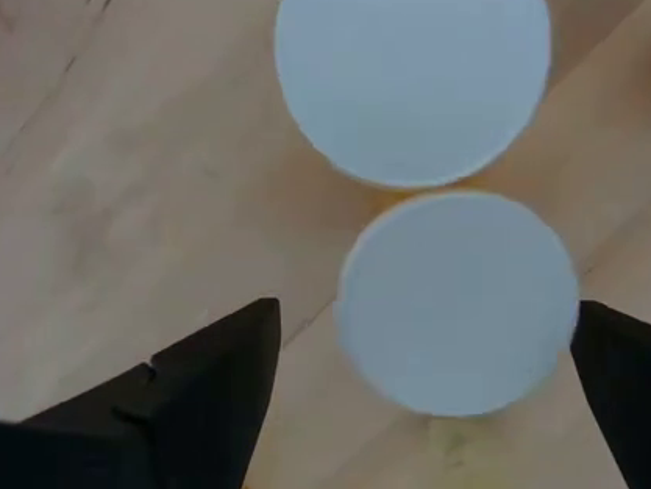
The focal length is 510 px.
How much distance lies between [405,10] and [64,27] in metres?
0.120

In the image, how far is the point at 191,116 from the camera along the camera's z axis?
16.3cm

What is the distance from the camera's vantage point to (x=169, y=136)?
0.166 meters

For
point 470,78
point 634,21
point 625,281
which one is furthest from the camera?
point 625,281

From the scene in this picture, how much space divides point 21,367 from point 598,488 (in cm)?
22.5

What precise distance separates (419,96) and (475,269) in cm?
3.4

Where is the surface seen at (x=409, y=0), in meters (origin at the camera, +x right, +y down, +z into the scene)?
(0.014, -0.041, 0.084)

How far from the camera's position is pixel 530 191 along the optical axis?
0.522ft

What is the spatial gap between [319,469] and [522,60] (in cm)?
17.0

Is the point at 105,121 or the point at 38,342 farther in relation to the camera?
the point at 38,342

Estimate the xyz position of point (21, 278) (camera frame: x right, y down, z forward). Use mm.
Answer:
(-103, 12, 185)

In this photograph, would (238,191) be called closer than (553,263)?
No

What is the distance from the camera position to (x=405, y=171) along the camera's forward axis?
0.091 meters

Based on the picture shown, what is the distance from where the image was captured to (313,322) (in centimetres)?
18.1

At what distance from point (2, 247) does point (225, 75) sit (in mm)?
96

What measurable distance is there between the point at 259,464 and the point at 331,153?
0.151m

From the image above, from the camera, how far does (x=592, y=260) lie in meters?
0.164

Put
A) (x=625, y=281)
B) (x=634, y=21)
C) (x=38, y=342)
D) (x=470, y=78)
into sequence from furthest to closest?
1. (x=38, y=342)
2. (x=625, y=281)
3. (x=634, y=21)
4. (x=470, y=78)

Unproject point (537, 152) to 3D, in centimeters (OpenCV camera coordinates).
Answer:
(6.9, -3.0, 15.6)

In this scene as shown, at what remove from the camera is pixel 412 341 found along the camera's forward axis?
0.328 ft

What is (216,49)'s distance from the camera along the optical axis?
15.6cm

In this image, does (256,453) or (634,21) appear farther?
(256,453)

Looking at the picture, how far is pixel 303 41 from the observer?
8.7cm
